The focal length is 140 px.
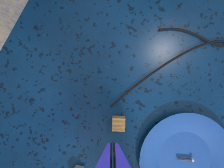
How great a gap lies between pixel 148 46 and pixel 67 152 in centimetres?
27.2

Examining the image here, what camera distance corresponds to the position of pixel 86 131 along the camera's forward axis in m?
0.275

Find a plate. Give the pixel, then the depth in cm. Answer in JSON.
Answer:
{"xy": [187, 144], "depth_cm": 26.7}

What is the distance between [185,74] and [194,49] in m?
0.055

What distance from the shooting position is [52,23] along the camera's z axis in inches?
11.11

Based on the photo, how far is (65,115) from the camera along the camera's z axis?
0.276 meters

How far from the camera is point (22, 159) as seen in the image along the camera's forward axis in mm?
275

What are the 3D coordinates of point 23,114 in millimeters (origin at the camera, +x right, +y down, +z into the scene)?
(-177, 62, 277)

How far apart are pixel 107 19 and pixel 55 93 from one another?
18.6 centimetres

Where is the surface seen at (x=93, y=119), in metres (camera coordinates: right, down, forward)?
(-0.038, 0.073, 0.275)

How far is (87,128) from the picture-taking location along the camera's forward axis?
0.275 metres

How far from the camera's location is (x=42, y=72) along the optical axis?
28.0 cm

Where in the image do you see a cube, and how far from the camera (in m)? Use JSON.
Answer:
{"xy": [118, 123], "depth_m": 0.250}

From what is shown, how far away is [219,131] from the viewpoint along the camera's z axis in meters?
0.257

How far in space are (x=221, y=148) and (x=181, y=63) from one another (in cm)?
18.6

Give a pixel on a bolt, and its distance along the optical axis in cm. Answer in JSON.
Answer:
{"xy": [185, 159], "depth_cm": 26.1}

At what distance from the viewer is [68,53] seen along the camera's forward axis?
11.02 inches
